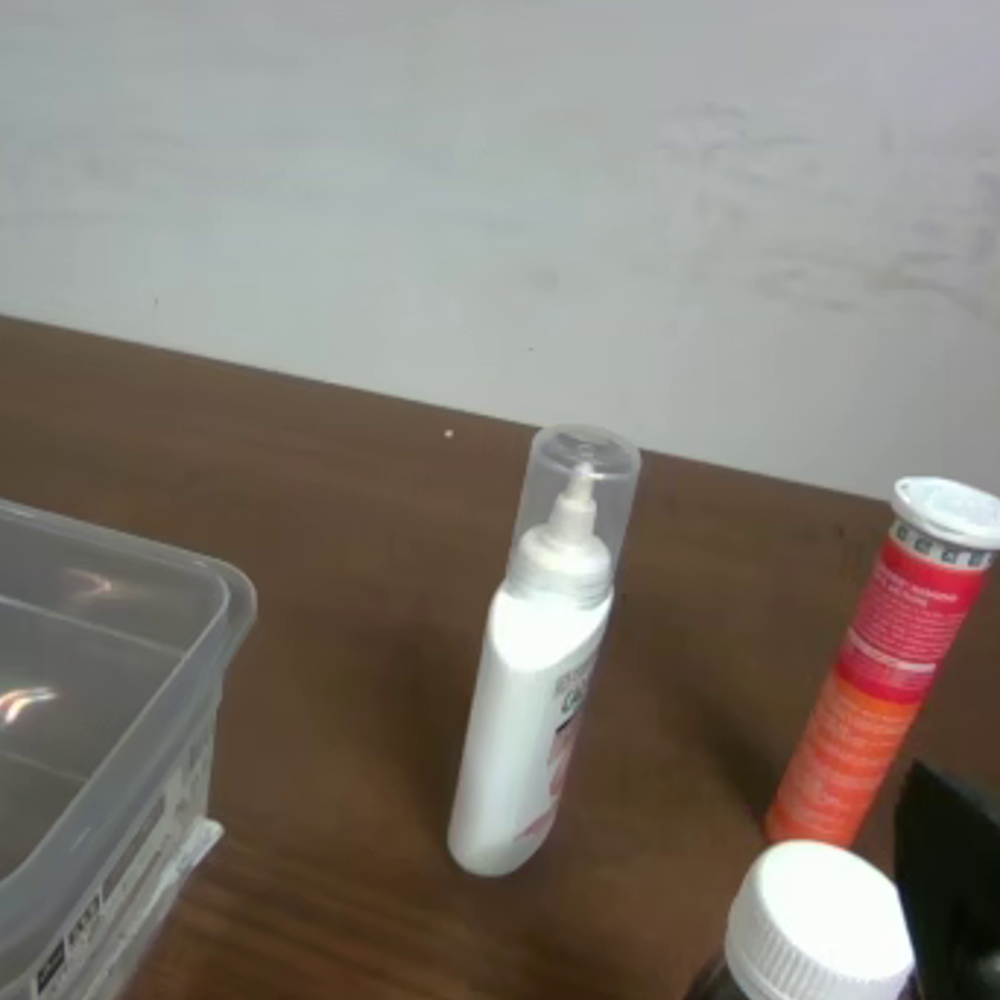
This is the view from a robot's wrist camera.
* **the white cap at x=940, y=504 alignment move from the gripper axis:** right by 164 mm, then down by 46 mm
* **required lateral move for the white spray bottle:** right
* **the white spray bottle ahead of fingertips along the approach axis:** 158 mm
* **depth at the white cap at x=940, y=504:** 269 mm
